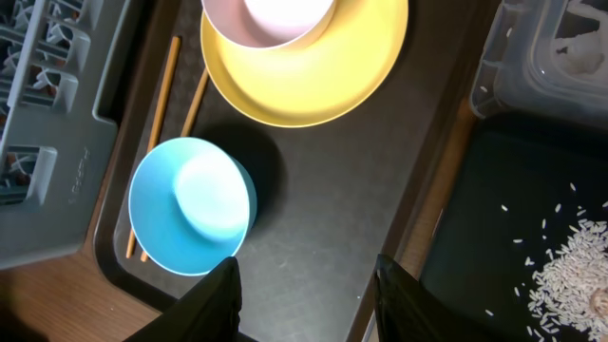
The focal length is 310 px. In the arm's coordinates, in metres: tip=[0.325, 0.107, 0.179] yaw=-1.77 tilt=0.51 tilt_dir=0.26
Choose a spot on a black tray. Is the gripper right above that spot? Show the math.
Black tray: pixel (338, 171)
Spot straight below the gripper: (351, 213)
Gap right in the picture ≈ -0.013 m
Gap up in the picture ≈ 0.037 m
Picture right, in the arm's axes = (cos(yaw), sin(yaw)) = (cos(-1.77), sin(-1.77)) = (-0.198, -0.980)
Picture up, in the arm's axes = (-sin(yaw), cos(yaw)) = (0.980, -0.198)
Move = gap right * picture right + gap up * picture up = -0.013 * (-0.198, -0.980) + 0.037 * (0.980, -0.198) = (0.039, 0.005) m
Target = tip + move = (0.325, 0.107) + (0.039, 0.005) = (0.364, 0.112) m
Length of the move = sqrt(0.039^2 + 0.005^2) = 0.039 m
Lined up (within 0.02 m)? 0.039 >= 0.02, so no
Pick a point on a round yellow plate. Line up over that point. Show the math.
Round yellow plate: pixel (290, 85)
Spot straight below the gripper: (351, 213)
Gap right in the picture ≈ -0.057 m
Gap up in the picture ≈ 0.116 m
Picture right, in the arm's axes = (cos(yaw), sin(yaw)) = (cos(-1.77), sin(-1.77)) = (-0.198, -0.980)
Picture up, in the arm's axes = (-sin(yaw), cos(yaw)) = (0.980, -0.198)
Move = gap right * picture right + gap up * picture up = -0.057 * (-0.198, -0.980) + 0.116 * (0.980, -0.198) = (0.125, 0.033) m
Target = tip + move = (0.325, 0.107) + (0.125, 0.033) = (0.450, 0.140) m
Length of the move = sqrt(0.125^2 + 0.033^2) = 0.129 m
Lined up already (within 0.02 m)? 0.129 >= 0.02, so no
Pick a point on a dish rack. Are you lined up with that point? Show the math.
Dish rack: pixel (64, 36)
Spot straight below the gripper: (351, 213)
Gap right in the picture ≈ -0.242 m
Gap up in the picture ≈ 0.152 m
Picture right, in the arm's axes = (cos(yaw), sin(yaw)) = (cos(-1.77), sin(-1.77)) = (-0.198, -0.980)
Picture up, in the arm's axes = (-sin(yaw), cos(yaw)) = (0.980, -0.198)
Move = gap right * picture right + gap up * picture up = -0.242 * (-0.198, -0.980) + 0.152 * (0.980, -0.198) = (0.197, 0.207) m
Target = tip + move = (0.325, 0.107) + (0.197, 0.207) = (0.522, 0.314) m
Length of the move = sqrt(0.197^2 + 0.207^2) = 0.286 m
Lined up (within 0.02 m)? 0.286 >= 0.02, so no
